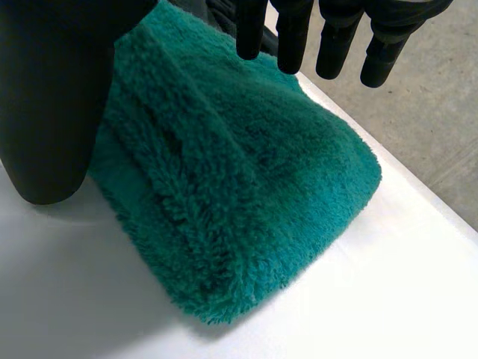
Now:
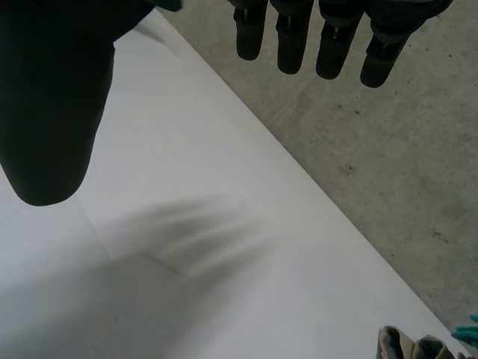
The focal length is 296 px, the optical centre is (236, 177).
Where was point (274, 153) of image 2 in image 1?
[463, 228]
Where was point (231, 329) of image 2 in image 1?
out of view
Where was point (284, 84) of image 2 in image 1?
[456, 139]
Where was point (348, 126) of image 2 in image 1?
out of view
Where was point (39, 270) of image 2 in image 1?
out of view
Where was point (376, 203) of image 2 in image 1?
out of view
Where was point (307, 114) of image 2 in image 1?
out of view
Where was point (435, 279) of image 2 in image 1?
out of view
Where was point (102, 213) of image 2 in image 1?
out of view
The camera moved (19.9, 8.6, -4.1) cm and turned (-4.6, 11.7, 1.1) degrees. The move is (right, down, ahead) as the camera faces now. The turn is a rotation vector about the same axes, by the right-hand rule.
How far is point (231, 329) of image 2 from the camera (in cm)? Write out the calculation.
Same point in image 1: out of view, so can't triangulate
Estimated depth ≈ 21.7 cm
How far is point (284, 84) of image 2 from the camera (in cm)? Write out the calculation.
Same point in image 1: (456, 139)
Lens distortion: small
Without the rotation = (456, 139) rotated by (4.6, -11.7, -1.1) degrees = (375, 117)
Disparity in x = 375 - 284 = 91 px
Pixels from centre = 375 - 236 = 139 px
Depth = (focal length * move right - pixels from centre * move ahead) / disparity = (296 * 19.9 - 139 * (-4.1)) / 91 = (5890.4 - (-569.9)) / 91 = 6460.3 / 91 = 71.0 cm
